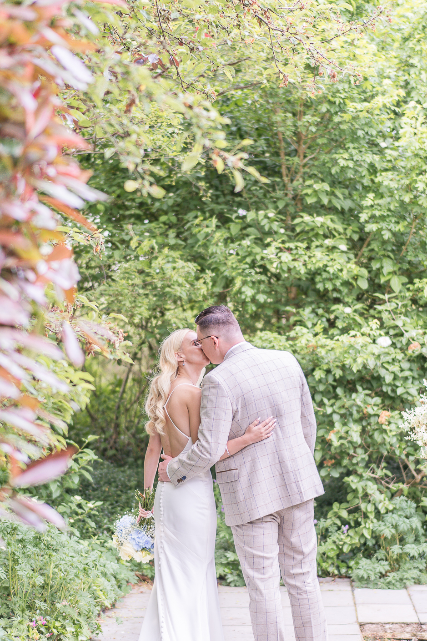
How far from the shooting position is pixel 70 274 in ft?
4.52

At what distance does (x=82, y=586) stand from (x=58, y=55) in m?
4.06

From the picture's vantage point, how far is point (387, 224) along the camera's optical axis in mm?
6426

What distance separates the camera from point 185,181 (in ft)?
23.5

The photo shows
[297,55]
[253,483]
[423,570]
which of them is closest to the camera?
[253,483]

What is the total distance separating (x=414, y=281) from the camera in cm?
684

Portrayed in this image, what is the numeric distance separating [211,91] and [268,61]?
2.98m

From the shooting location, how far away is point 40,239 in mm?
1399

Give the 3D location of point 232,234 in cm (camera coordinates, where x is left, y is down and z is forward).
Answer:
(-16, -72, 666)

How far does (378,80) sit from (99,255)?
325 cm

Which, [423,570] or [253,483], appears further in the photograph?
[423,570]

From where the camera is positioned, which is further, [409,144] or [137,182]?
[409,144]

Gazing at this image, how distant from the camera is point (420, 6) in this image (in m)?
6.81

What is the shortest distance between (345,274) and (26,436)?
386cm

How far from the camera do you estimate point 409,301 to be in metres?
6.55

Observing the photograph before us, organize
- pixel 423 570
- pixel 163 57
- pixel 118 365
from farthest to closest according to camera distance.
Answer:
pixel 118 365 > pixel 423 570 > pixel 163 57

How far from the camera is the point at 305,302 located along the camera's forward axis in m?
6.85

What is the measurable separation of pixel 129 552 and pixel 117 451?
430 cm

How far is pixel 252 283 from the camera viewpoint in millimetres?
6498

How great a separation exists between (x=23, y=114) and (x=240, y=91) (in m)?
5.67

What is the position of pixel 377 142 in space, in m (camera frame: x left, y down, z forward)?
(-1.41, -1.52, 6.84)

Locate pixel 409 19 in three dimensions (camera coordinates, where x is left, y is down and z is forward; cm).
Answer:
(-168, -256, 687)

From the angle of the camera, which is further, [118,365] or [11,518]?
[118,365]
